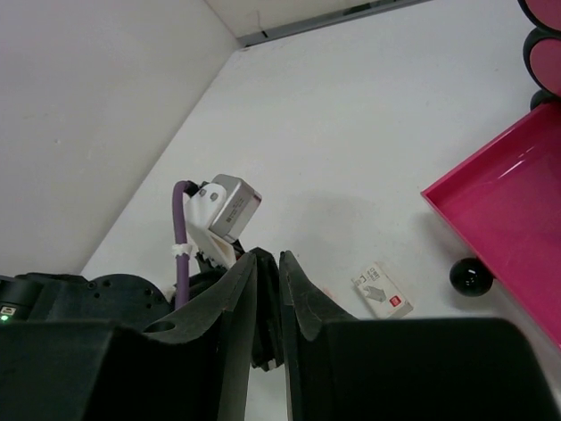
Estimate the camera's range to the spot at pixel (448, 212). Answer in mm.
325 mm.
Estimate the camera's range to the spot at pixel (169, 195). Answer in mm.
682 mm.
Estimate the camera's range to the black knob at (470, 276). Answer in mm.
260 mm.
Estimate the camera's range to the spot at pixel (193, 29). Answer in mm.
819 mm.
